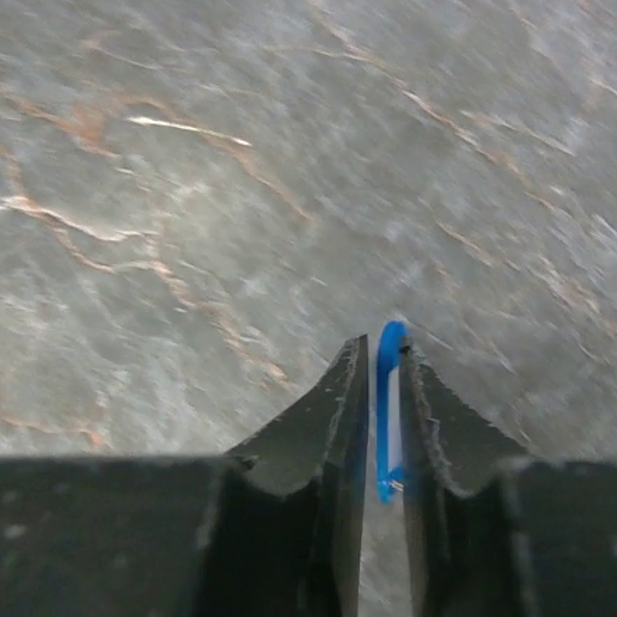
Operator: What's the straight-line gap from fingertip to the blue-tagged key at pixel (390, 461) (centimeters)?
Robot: 4.0 cm
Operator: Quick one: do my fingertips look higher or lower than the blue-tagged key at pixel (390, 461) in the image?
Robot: higher
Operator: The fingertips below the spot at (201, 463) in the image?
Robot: no
